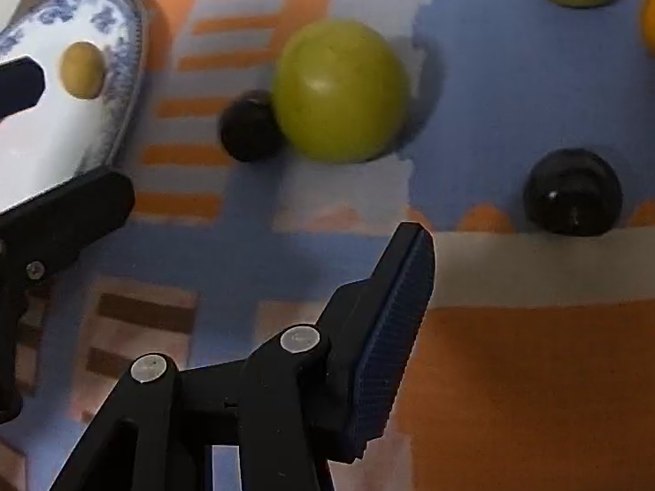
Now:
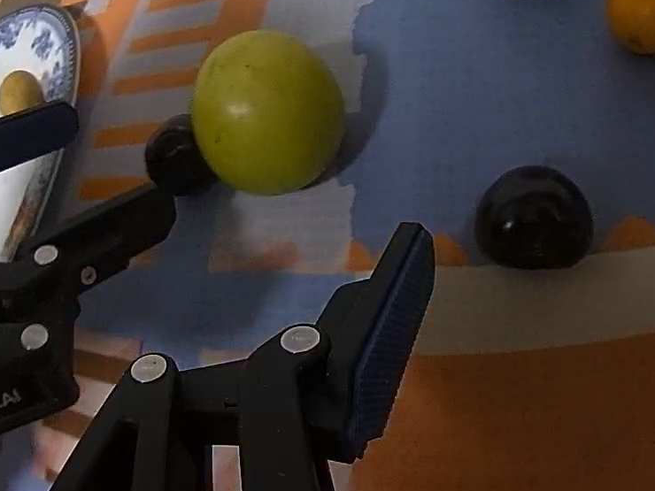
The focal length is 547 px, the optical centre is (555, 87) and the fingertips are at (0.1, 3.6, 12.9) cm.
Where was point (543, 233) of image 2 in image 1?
[579, 205]
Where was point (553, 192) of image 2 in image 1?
[591, 169]
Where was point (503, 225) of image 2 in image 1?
[547, 194]
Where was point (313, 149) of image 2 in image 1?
[381, 125]
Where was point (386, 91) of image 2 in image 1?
[442, 81]
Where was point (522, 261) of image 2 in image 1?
[561, 228]
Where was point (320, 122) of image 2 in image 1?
[388, 103]
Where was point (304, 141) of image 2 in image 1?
[375, 118]
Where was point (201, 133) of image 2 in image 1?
[281, 105]
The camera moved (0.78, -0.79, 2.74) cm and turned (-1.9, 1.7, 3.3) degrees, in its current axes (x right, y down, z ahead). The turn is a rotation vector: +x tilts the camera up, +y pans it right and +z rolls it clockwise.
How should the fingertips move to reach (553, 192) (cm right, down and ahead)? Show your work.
Same point in image 1: (591, 169)
Lens distortion: small
With the camera's turn undone = (591, 169) rotated by (1.9, -1.7, -3.3) degrees = (579, 149)
Shift in y = 149 - 192 = -43 px
Pixels from centre = 149 - 87 = 62 px
Depth = (focal length * move down - pixels from centre * move ahead) / shift = (547 * (-0.79) - 62 * 2.74) / (-43) = (-432.13 - 169.88) / (-43) = -602.01 / (-43) = 14.0 cm
Right of the camera = (x - centre x) * depth / focal length = (553 - 555) * 14.0 / 547 = -0.1 cm
Down from the camera = (y - centre y) * depth / focal length = (192 - 87) * 14.0 / 547 = 2.7 cm
From the fingertips = (right, down, depth) - fingertips = (-0.1, 2.7, 14.0) - (0.1, 3.6, 12.9) = (-0.2, -0.9, 1.1) cm
Would the fingertips close on that exact spot? maybe
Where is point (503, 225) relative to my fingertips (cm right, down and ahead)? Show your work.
Same point in image 1: (547, 194)
Lens distortion: small
With the camera's turn undone = (547, 194) rotated by (1.9, -1.7, -3.3) degrees = (536, 176)
Shift in y = 176 - 225 = -49 px
Pixels from centre = 176 - 87 = 89 px
Depth = (focal length * move down - pixels from centre * move ahead) / shift = (547 * (-0.79) - 89 * 2.74) / (-49) = (-432.13 - 243.86) / (-49) = -675.99 / (-49) = 13.8 cm
Right of the camera = (x - centre x) * depth / focal length = (503 - 555) * 13.8 / 547 = -1.3 cm
Down from the camera = (y - centre y) * depth / focal length = (225 - 87) * 13.8 / 547 = 3.5 cm
From the fingertips = (right, down, depth) - fingertips = (-1.3, 3.5, 13.8) - (0.1, 3.6, 12.9) = (-1.4, -0.1, 0.9) cm
Would the fingertips close on that exact spot? maybe
